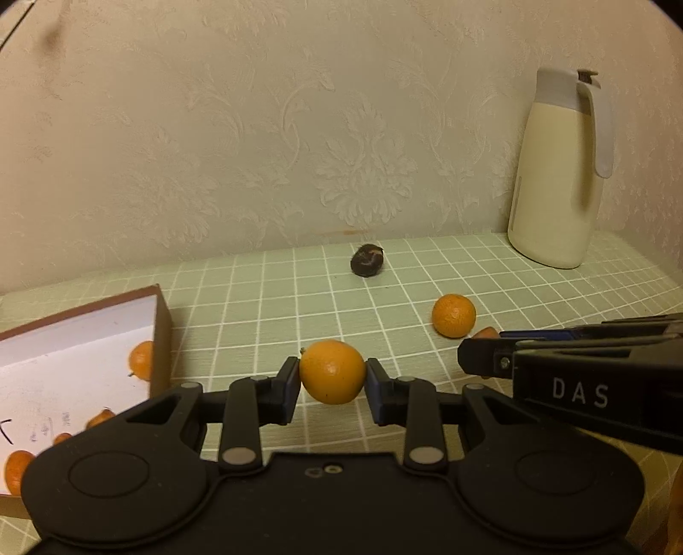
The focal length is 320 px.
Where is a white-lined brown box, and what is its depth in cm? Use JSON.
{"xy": [81, 341], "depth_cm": 25.9}
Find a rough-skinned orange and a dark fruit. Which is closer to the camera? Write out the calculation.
Rough-skinned orange: pixel (453, 315), depth ≈ 25.3 cm
Dark fruit: pixel (366, 260), depth ≈ 34.8 cm
Compare the depths: 25.3 < 34.8
Closer to the camera: rough-skinned orange
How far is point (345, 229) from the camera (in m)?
0.440
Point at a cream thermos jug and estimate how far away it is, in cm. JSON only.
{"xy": [559, 170], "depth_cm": 29.8}
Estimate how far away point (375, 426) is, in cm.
20.1
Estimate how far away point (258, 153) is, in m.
0.366
